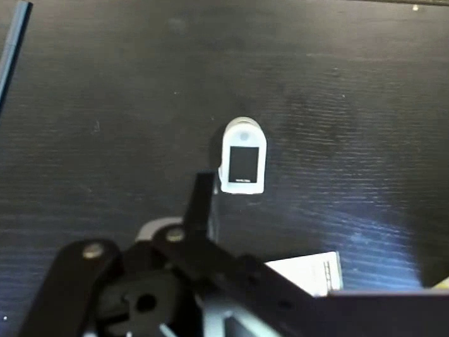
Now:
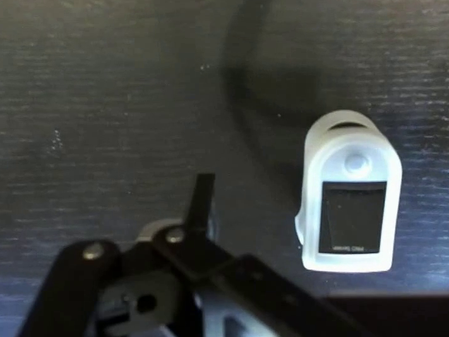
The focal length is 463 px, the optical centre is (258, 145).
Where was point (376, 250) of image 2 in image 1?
[255, 181]
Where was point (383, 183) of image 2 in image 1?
[257, 148]
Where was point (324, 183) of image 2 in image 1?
[230, 147]
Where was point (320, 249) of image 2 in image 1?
[229, 180]
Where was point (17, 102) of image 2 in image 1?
[74, 106]
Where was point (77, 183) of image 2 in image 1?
[102, 151]
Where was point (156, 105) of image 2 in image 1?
[148, 111]
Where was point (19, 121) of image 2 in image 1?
[74, 117]
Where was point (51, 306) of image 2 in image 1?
on the gripper
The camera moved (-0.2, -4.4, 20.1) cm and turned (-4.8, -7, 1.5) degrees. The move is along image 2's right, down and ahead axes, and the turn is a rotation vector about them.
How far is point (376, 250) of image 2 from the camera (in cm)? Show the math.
Same point in image 1: (255, 181)
Lens distortion: small
Corrected for the turn = (255, 181) rotated by (4.8, 7, -1.5) degrees = (312, 142)
Shift in y = 142 - 250 = -108 px
Pixels from centre = 142 - 145 = -3 px
Depth = (focal length * move down - pixels from centre * move ahead) / shift = (463 * (-4.4) - (-3) * 20.1) / (-108) = (-2037.2 - (-60.3)) / (-108) = -1976.9 / (-108) = 18.3 cm
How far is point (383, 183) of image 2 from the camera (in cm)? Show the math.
Same point in image 1: (257, 148)
Lens distortion: small
Corrected for the turn = (257, 148) rotated by (4.8, 7, -1.5) degrees = (314, 108)
Shift in y = 108 - 183 = -75 px
Pixels from centre = 108 - 145 = -37 px
Depth = (focal length * move down - pixels from centre * move ahead) / shift = (463 * (-4.4) - (-37) * 20.1) / (-75) = (-2037.2 - (-743.7)) / (-75) = -1293.5 / (-75) = 17.2 cm
